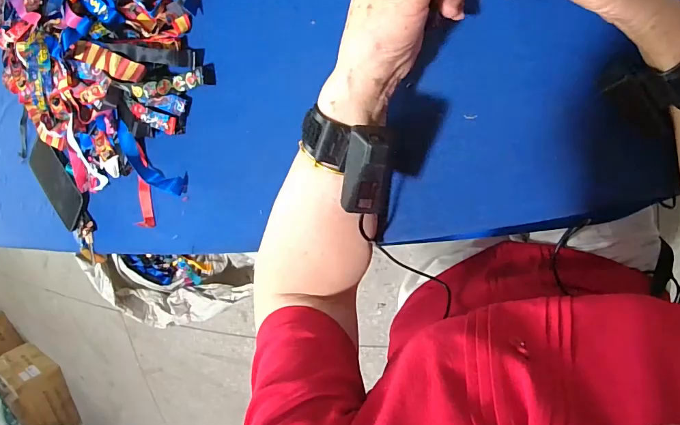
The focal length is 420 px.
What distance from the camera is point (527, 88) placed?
1.052 ft

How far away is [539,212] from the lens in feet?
1.16

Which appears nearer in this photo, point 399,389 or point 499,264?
point 399,389

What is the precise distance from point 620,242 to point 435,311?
0.22 metres

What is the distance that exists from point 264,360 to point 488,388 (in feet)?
0.58

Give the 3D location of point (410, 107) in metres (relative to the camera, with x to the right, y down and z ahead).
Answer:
(0.062, -0.092, 0.356)

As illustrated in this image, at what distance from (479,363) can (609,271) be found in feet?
0.76

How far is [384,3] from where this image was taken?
9.85 inches

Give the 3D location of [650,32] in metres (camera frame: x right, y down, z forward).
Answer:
(0.198, -0.106, 0.195)

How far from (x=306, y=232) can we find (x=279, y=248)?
1.36 inches

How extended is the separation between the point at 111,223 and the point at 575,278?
0.58 meters

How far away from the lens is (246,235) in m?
0.45

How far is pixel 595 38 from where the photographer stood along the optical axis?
0.935ft

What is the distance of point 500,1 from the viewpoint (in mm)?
306

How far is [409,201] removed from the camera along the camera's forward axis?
0.38m

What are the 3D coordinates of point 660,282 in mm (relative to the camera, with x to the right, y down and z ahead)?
(340, 97, 358)

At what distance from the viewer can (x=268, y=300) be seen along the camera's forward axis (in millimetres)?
385

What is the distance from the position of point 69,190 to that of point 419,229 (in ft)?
1.68

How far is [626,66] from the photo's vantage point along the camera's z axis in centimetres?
28.4
